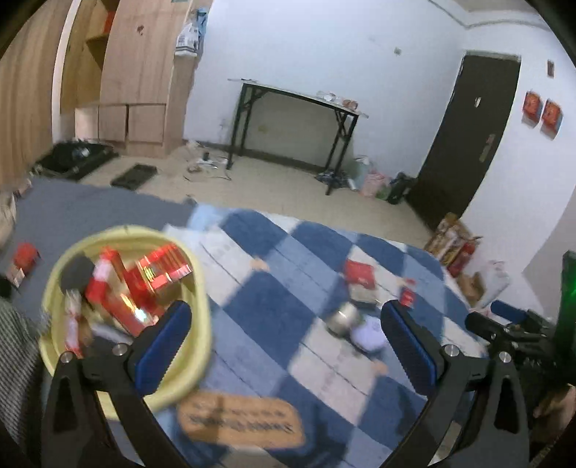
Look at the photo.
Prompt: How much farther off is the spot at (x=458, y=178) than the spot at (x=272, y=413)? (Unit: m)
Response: About 1.35m.

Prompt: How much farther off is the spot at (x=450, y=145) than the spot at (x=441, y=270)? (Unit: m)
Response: About 1.17m.

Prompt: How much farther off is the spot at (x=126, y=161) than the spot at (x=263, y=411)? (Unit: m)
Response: About 1.21m.

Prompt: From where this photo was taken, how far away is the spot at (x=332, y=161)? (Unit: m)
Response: About 2.09m.

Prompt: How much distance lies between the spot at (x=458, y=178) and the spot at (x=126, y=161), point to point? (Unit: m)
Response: About 2.82m.

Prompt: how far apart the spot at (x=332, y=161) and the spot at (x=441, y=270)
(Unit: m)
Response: About 1.79m.

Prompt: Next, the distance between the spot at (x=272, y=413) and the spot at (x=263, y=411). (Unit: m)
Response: About 0.01m.

